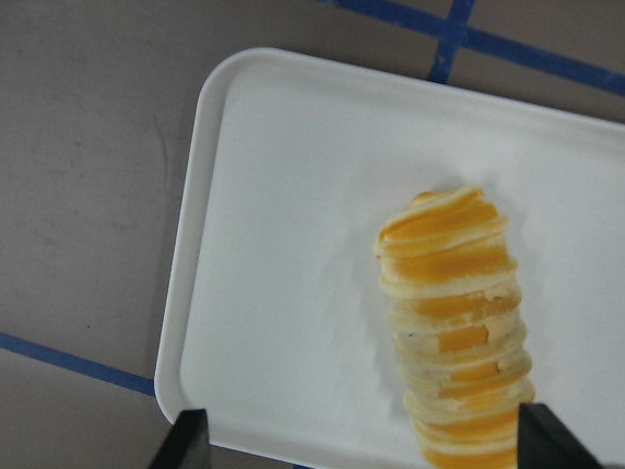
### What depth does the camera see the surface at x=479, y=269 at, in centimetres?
I'd say 23.1 cm.

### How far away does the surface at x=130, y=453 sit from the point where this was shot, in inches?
Estimated at 12.3 in.

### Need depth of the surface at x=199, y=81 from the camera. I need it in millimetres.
About 263 mm from the camera.

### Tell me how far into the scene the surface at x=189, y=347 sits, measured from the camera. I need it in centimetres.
29.3 cm, roughly.

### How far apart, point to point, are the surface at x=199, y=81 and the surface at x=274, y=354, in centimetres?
Around 15.4 cm, point to point.

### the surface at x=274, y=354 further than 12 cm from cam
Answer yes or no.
Yes

